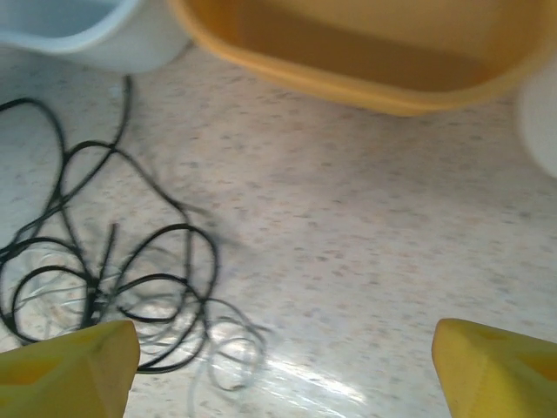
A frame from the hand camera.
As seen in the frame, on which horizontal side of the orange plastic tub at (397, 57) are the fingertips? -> left
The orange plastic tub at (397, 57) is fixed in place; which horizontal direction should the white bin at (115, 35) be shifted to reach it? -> right
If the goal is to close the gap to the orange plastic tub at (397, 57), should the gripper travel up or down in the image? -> up
